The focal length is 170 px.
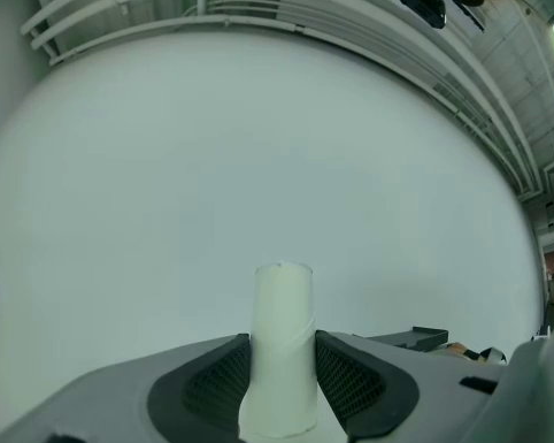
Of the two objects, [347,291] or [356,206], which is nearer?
[347,291]

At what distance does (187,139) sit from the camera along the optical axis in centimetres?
33.9

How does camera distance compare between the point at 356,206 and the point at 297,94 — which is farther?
the point at 297,94

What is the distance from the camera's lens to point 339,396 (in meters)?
0.06

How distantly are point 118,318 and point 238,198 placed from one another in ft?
0.93

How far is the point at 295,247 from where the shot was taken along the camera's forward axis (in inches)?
11.37

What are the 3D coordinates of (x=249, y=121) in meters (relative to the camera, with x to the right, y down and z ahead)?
(-0.063, -0.239, 0.390)

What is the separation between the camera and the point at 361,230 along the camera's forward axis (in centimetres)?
32.9

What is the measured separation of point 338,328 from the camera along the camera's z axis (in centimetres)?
25.1

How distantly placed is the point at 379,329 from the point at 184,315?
0.35 m

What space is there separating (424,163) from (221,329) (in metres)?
0.76

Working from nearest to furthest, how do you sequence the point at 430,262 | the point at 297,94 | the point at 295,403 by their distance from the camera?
the point at 295,403 → the point at 430,262 → the point at 297,94

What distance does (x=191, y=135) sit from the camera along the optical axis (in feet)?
1.13

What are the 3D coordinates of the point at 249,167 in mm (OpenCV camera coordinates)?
(-52, -106, 335)

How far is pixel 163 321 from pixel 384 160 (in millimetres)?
614

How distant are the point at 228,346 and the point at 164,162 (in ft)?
1.17

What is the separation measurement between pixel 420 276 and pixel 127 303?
585mm

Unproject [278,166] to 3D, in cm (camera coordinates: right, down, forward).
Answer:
(0.4, -11.2, 34.9)

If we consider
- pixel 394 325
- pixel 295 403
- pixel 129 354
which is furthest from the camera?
pixel 394 325

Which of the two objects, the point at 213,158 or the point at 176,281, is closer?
the point at 176,281

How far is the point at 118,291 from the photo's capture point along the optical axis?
0.668ft

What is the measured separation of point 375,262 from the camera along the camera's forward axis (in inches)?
12.20

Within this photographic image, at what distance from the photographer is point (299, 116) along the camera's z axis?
433 mm
